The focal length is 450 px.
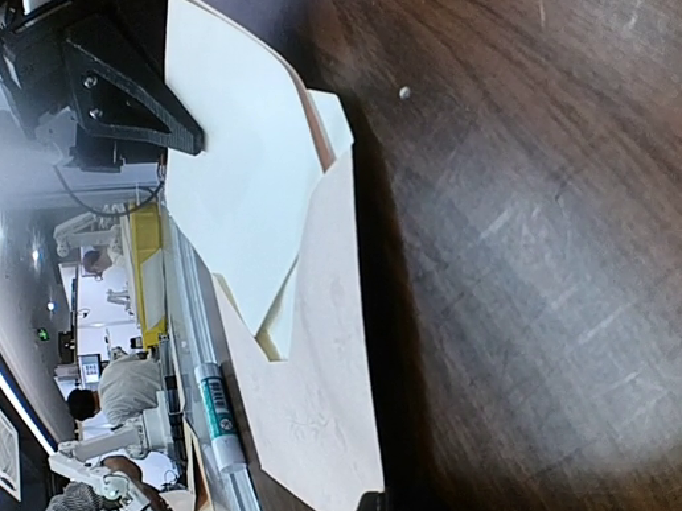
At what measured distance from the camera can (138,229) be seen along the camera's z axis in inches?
33.24

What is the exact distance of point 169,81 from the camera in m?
0.166

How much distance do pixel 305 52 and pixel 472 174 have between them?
88 millimetres

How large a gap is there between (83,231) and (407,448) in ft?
5.064

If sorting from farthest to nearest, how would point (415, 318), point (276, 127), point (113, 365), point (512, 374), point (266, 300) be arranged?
1. point (113, 365)
2. point (266, 300)
3. point (276, 127)
4. point (415, 318)
5. point (512, 374)

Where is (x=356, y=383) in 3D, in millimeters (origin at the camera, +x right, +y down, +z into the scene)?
(3, 30, 103)

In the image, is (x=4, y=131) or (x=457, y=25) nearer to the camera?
(x=457, y=25)

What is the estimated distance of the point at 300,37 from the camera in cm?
13.9

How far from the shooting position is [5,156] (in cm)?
43.4

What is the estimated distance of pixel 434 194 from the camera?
0.269 feet

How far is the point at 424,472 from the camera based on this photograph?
8.9 cm

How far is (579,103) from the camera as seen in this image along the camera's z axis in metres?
0.051

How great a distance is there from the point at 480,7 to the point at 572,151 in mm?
32

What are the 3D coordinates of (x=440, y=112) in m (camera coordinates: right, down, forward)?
(0.018, -0.026, 0.078)

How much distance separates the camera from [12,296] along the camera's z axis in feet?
11.240

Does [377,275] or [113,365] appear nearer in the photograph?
[377,275]

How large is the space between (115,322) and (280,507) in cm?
400.9

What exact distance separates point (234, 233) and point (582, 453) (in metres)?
0.158

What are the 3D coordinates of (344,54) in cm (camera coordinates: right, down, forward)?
(0.0, -5.3, 11.1)

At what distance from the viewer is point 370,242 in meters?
0.105

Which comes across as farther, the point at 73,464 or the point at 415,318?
the point at 73,464

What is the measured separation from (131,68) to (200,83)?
38 mm

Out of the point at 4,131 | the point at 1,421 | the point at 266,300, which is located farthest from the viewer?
the point at 1,421
